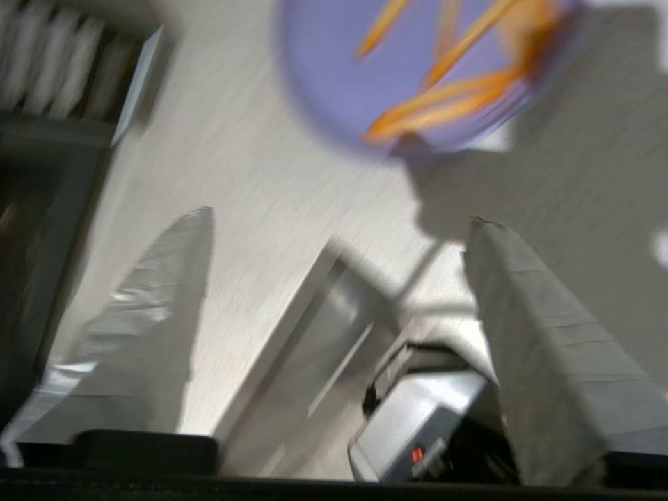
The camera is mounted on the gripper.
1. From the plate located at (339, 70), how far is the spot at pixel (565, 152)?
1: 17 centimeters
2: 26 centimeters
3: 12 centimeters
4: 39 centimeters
1
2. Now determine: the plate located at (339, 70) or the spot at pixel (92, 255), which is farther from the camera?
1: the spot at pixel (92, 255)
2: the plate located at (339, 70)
1
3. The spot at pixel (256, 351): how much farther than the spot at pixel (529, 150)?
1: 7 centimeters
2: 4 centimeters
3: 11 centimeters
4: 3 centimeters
3
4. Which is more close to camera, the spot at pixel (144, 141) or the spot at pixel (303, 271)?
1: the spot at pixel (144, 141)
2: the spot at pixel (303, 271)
2
